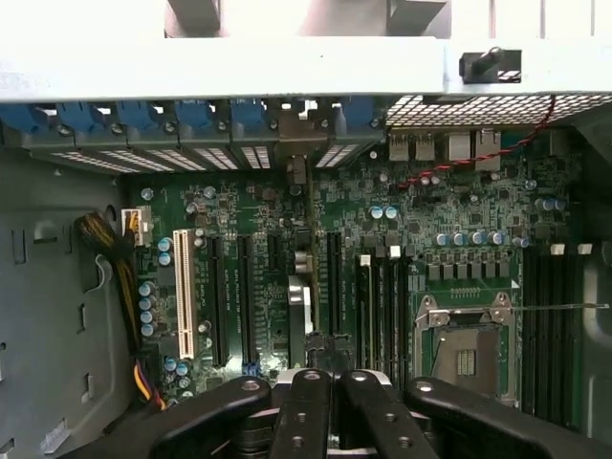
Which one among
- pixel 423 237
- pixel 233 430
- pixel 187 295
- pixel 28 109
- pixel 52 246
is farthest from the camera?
pixel 423 237

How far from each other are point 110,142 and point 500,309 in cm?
26.7

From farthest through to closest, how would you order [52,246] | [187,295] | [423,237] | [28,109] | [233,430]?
[423,237] > [187,295] > [52,246] > [28,109] > [233,430]

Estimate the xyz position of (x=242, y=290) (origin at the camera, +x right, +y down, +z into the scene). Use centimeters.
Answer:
(-4.3, 3.9, 26.0)

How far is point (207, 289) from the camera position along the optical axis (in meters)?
0.26

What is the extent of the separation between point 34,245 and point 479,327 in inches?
10.89

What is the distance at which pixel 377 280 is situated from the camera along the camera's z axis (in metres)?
0.26

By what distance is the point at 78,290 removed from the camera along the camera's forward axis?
198 millimetres

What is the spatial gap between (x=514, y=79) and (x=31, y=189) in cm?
19.2

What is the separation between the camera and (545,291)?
272 mm

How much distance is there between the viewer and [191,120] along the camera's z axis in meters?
0.14

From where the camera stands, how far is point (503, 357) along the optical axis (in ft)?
0.91

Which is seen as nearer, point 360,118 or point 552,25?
point 360,118

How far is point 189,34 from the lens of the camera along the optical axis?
0.867 feet

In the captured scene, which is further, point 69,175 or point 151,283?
point 151,283

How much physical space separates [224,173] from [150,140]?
0.11 metres

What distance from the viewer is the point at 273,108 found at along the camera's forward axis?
0.15 m

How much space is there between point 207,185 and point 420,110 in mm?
145

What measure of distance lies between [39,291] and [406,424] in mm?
164

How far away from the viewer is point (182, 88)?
4.22 inches

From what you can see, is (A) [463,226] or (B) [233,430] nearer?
(B) [233,430]

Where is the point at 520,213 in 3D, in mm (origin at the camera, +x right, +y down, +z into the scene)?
(157, -15, 272)

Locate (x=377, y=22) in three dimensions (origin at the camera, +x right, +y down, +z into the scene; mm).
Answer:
(53, -155, 273)
